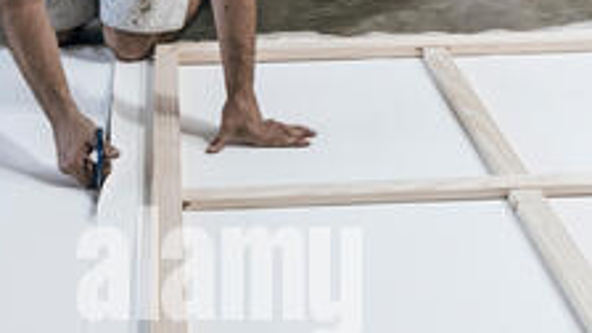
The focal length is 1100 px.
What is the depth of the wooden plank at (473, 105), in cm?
234.5
